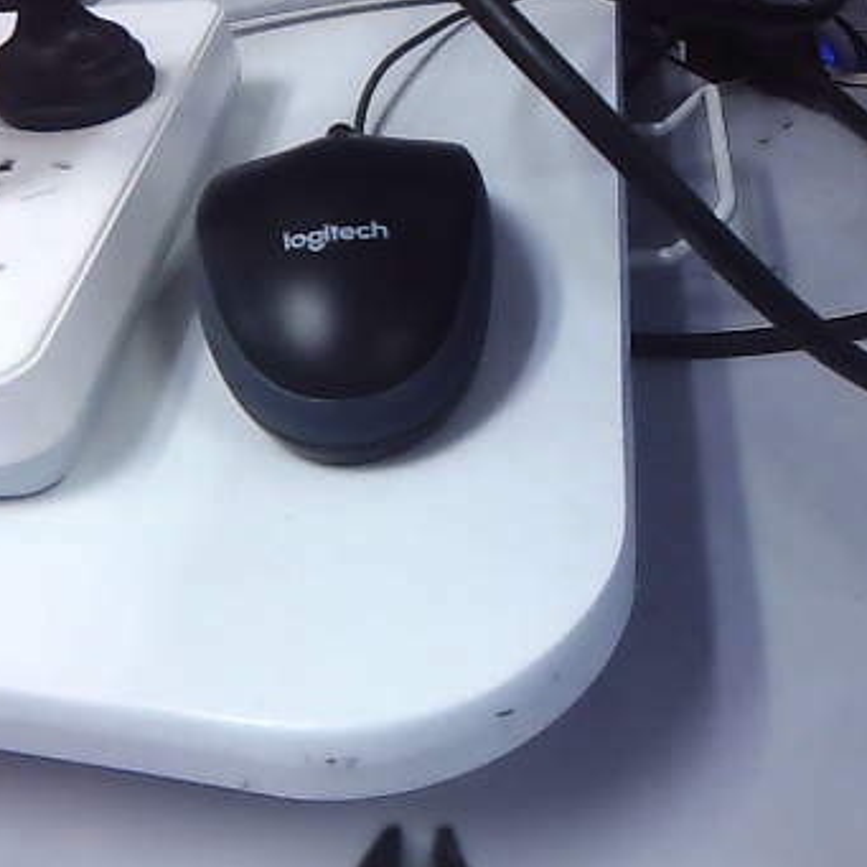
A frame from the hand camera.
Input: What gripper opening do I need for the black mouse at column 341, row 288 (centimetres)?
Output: 5.6 cm
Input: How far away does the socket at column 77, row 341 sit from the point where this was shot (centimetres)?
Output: 21.6 cm
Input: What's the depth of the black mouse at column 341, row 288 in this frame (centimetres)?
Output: 21.1 cm
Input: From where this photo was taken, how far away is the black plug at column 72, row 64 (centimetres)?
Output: 26.9 cm
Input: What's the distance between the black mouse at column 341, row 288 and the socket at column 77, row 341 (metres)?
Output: 0.051 m
